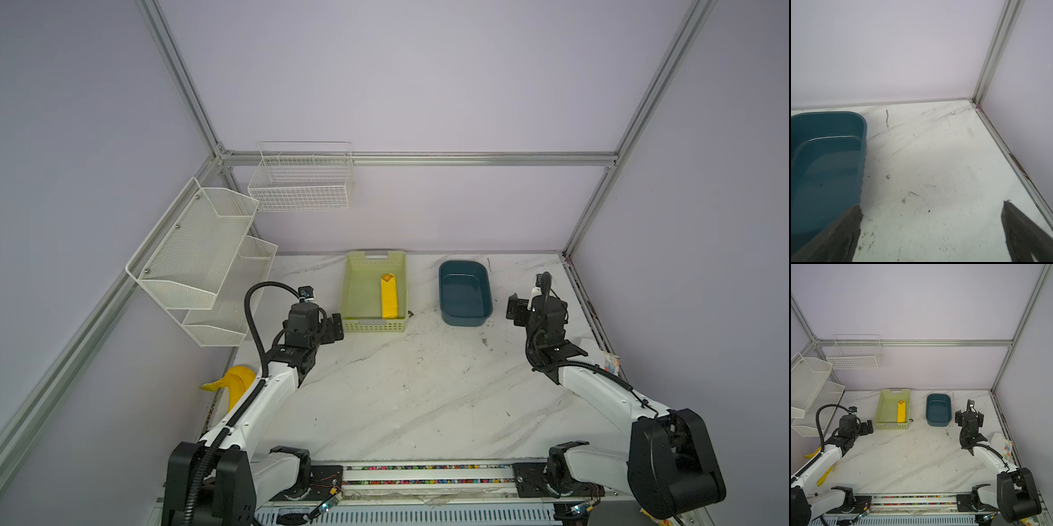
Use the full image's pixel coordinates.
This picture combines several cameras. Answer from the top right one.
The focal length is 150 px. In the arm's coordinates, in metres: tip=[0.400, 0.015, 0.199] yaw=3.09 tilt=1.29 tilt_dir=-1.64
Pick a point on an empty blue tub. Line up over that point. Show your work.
Empty blue tub: pixel (862, 127)
Where the gripper would land: (917, 258)
Offset right in the image ~ -0.126 m
Offset up in the image ~ 0.191 m
Image right, in the arm's axes = (cos(yaw), sin(yaw)) = (cos(3.09), sin(3.09)) = (-0.999, 0.052)
Image up, in the arm's axes = (-sin(yaw), cos(yaw)) = (-0.052, -0.999)
Move = offset right * image right + offset up * image up = -0.126 * (-0.999, 0.052) + 0.191 * (-0.052, -0.999) = (0.116, -0.197) m
Goal = tip + move = (0.400, 0.015) + (0.116, -0.197) = (0.516, -0.182) m
Distance to move = sqrt(0.116**2 + (-0.197)**2) = 0.229 m
Lined up before moving (within 0.02 m)? 0.229 >= 0.02, so no
